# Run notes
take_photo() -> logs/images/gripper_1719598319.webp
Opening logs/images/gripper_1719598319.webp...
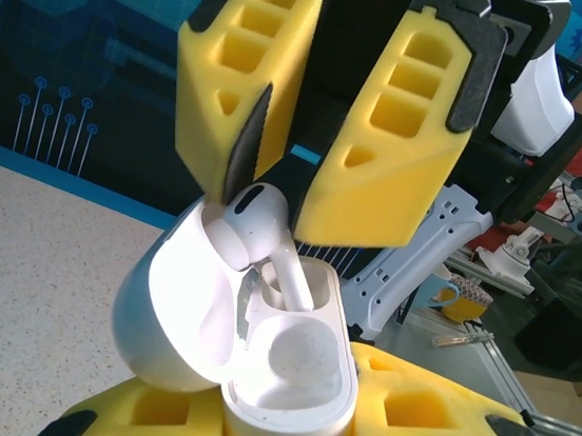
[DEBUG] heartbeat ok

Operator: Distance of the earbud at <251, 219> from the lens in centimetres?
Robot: 8.3 centimetres
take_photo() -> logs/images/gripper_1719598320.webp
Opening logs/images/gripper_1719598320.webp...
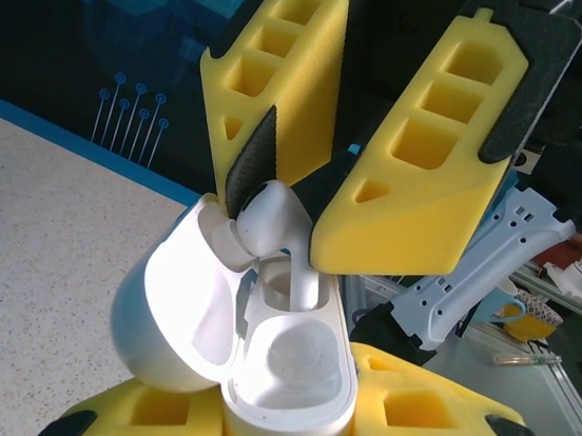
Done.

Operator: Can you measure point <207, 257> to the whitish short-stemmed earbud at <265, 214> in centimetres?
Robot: 1.5 centimetres
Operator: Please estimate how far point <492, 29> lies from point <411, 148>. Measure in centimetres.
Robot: 3.2 centimetres
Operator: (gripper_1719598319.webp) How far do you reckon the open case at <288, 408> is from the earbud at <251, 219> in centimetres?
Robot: 3.6 centimetres
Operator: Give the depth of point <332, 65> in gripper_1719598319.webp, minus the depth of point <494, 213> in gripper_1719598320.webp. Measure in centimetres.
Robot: -27.9 centimetres
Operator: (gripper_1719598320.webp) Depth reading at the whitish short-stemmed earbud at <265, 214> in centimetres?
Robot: 8.4 centimetres
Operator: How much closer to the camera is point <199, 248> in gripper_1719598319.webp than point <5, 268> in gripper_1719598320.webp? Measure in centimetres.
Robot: 37.5 centimetres
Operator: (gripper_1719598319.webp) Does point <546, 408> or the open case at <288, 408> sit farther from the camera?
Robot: point <546, 408>
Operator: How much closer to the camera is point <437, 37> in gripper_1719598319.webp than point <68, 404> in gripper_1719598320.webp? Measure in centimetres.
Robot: 27.5 centimetres
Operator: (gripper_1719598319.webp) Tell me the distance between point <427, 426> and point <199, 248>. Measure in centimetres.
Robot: 4.9 centimetres
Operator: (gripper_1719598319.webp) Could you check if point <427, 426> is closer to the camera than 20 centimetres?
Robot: yes
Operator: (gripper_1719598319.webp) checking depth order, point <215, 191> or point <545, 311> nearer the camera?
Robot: point <215, 191>
